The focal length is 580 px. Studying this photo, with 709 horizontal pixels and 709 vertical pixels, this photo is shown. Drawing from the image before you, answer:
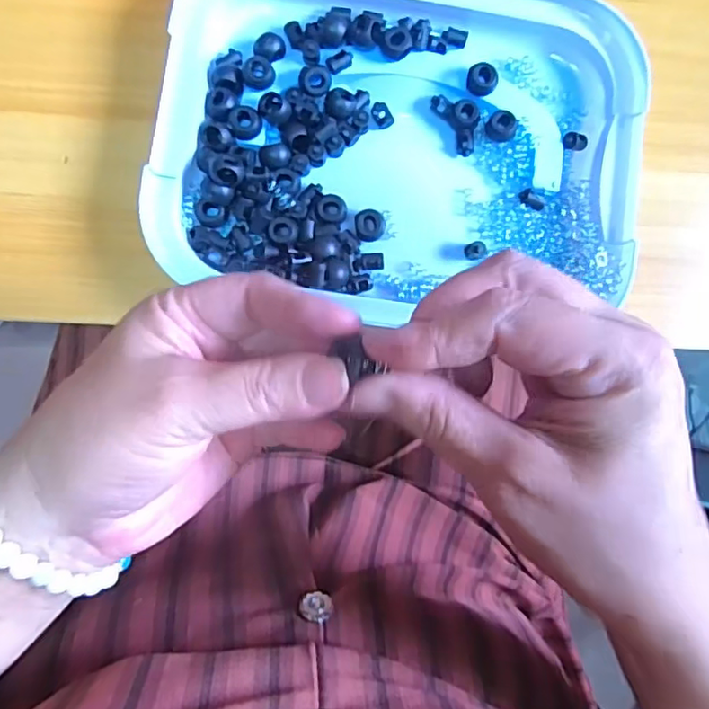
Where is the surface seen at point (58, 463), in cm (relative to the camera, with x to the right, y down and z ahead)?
(-9.1, 3.2, 18.6)

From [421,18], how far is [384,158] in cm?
8.9

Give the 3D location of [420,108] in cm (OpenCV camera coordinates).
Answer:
(3.9, -14.7, 32.9)

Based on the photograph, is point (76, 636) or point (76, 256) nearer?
point (76, 636)

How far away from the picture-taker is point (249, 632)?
0.879 ft

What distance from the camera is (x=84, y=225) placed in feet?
1.06

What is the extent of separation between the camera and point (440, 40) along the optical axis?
32.9 cm

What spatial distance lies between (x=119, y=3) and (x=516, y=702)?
0.42 meters

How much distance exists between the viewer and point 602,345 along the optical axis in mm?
162

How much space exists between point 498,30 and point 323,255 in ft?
0.58

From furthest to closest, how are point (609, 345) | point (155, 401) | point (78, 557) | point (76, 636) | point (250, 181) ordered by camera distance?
point (250, 181) > point (76, 636) > point (78, 557) > point (155, 401) > point (609, 345)

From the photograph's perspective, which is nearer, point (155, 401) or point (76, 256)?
point (155, 401)

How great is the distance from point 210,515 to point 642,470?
0.867ft

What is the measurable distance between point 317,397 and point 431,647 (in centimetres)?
15.4

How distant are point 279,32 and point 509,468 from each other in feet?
0.93

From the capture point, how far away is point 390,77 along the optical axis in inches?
12.83

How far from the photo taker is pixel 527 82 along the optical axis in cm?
33.4

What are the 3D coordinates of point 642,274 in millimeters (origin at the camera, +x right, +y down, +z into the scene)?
(263, -75, 517)

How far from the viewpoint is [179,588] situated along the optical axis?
288 mm

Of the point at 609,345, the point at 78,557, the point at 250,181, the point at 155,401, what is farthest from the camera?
the point at 250,181

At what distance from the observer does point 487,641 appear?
0.29m

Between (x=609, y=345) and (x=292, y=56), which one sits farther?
(x=292, y=56)

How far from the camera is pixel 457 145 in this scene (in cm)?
32.8
